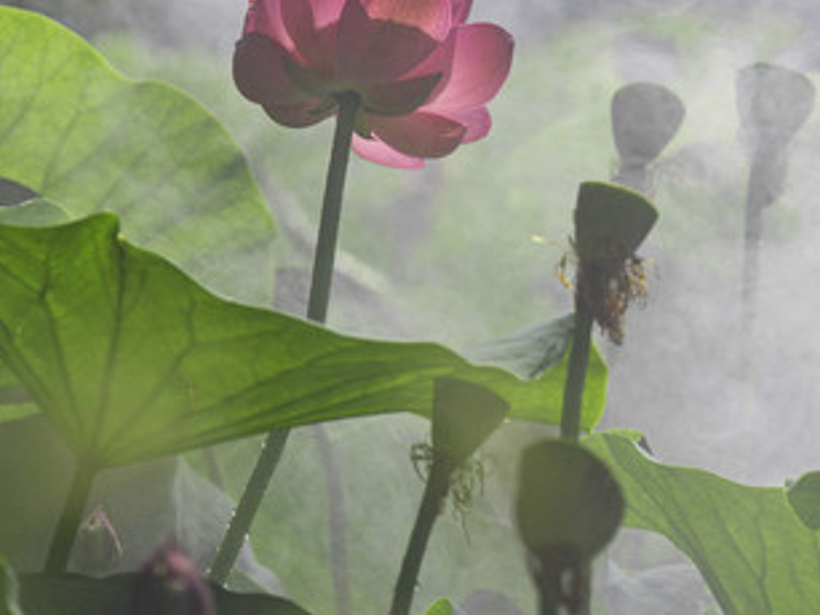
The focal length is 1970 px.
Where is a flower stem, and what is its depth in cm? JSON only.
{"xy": [316, 314], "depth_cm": 122.9}
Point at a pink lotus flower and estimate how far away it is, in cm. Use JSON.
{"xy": [372, 46], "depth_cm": 132.4}
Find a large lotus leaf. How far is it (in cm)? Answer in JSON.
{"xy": [108, 314], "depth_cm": 109.9}
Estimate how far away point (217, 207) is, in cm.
164.0
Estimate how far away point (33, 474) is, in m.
1.290
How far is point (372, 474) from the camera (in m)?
1.761
